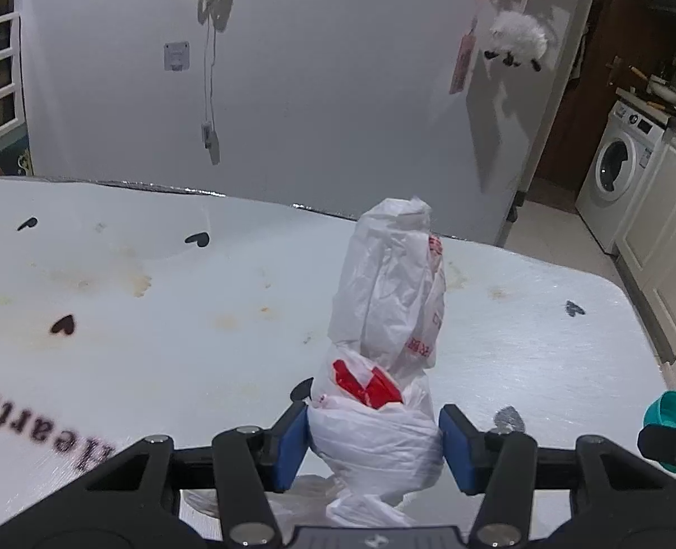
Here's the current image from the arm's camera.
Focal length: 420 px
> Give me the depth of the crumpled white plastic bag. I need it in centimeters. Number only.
14.1
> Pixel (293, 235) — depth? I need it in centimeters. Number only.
45.5
